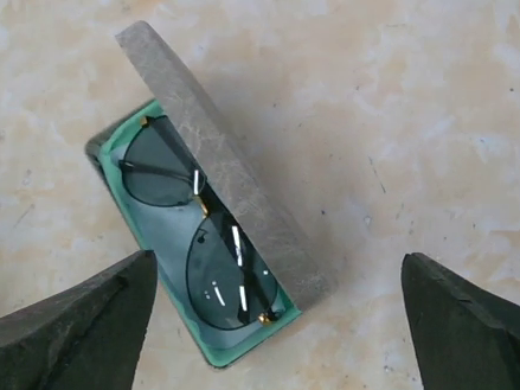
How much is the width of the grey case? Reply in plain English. Probably around 2.0 cm.
